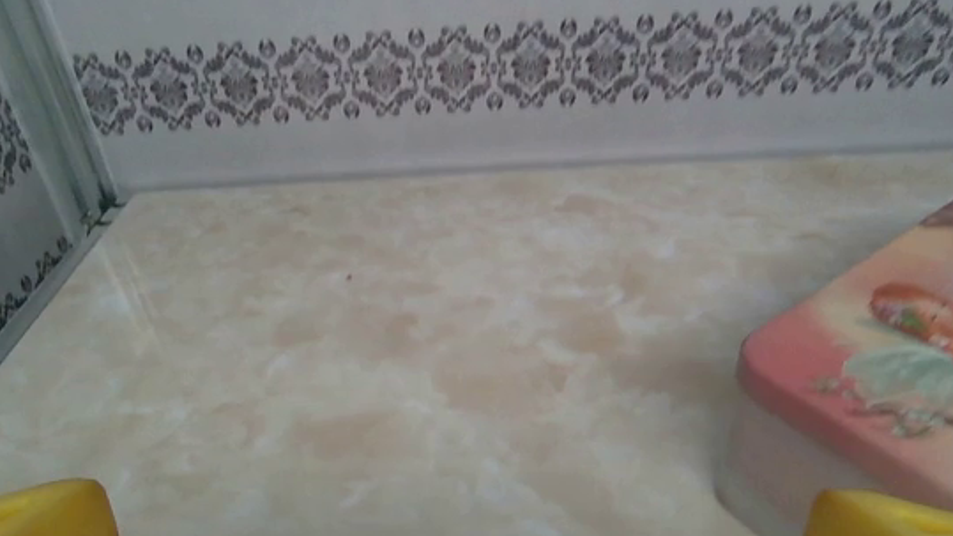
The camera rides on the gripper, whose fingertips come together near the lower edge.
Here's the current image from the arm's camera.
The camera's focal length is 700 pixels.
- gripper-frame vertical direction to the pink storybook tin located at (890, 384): Down
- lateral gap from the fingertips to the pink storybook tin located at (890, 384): Right: 0.148 m
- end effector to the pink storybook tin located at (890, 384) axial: 0.126 m
